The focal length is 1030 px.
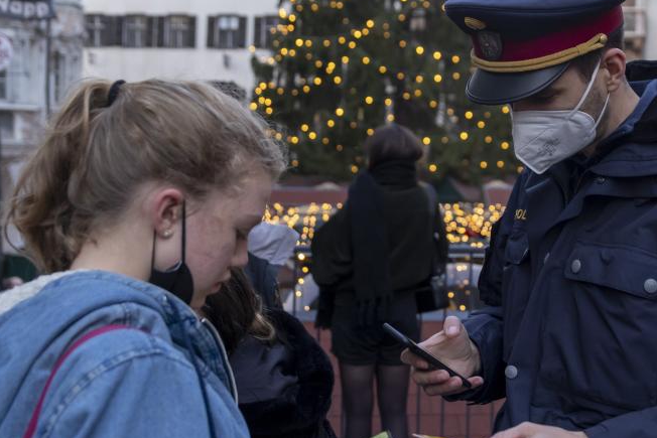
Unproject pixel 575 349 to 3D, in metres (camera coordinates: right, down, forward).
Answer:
(0.53, 0.28, 2.20)

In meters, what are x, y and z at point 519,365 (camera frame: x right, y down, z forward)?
(0.44, 0.34, 2.35)

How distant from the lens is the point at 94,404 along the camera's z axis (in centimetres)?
138

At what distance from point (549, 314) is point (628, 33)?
36.0m

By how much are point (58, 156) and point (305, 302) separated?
24.0ft

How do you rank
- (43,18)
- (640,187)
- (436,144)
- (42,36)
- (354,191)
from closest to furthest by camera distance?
(640,187)
(354,191)
(43,18)
(436,144)
(42,36)

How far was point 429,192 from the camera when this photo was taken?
5741 mm

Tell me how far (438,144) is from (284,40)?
4057mm

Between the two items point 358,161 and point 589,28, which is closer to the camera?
point 589,28

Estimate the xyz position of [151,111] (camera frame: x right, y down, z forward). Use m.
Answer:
(-0.29, -0.18, 1.69)

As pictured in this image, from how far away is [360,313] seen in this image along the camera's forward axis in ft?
17.6

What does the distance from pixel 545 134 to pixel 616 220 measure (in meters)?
0.26

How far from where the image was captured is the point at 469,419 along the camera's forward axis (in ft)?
20.3

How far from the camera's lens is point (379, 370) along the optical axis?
5498 mm

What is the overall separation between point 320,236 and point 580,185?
3282 mm

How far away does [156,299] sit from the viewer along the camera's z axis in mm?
1554

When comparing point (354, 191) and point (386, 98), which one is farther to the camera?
point (386, 98)

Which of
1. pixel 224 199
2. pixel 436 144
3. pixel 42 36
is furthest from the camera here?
pixel 42 36

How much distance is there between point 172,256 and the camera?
168 centimetres

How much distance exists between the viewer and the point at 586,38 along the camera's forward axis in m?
2.25

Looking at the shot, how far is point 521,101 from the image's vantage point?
7.79 feet

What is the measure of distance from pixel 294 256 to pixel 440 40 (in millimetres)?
15447

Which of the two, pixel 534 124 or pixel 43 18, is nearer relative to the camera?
pixel 534 124
